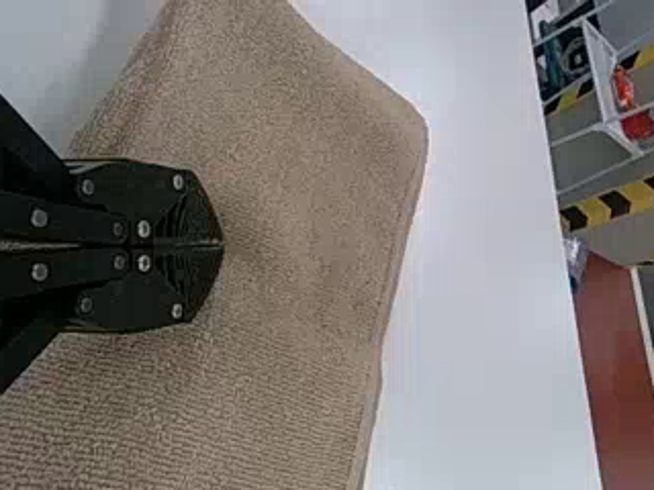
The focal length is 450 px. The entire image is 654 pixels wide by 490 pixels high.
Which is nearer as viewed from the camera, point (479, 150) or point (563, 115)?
point (479, 150)

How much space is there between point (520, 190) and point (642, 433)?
2406mm

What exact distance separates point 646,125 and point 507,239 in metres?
1.673

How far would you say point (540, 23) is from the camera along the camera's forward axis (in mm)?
2495

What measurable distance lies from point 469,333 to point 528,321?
0.076 metres

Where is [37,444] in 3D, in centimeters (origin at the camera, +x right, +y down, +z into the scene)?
(-10.1, 7.0, 16.7)

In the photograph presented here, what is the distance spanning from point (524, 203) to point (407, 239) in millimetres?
165

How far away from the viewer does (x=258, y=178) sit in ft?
0.781

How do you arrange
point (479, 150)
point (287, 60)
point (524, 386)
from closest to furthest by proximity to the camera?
point (287, 60)
point (524, 386)
point (479, 150)

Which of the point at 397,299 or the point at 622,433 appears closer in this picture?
the point at 397,299

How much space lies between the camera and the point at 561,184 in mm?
2006

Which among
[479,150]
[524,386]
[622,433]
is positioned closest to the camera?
[524,386]

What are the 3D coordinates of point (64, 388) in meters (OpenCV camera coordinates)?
(-0.097, 0.054, 0.175)

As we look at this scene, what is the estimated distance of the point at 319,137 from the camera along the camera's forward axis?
0.886ft

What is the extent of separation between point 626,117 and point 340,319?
168.2 centimetres

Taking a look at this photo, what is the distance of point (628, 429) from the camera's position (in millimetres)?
2009

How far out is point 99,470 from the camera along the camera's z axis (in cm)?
17.1

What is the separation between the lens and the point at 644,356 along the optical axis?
7.611ft

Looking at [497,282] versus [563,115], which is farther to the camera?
[563,115]

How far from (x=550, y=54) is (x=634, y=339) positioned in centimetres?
164.5

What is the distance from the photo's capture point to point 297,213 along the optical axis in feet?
0.806

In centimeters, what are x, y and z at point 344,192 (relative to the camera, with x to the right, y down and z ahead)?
(1.1, -3.2, 27.2)

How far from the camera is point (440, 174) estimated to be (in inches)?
13.29
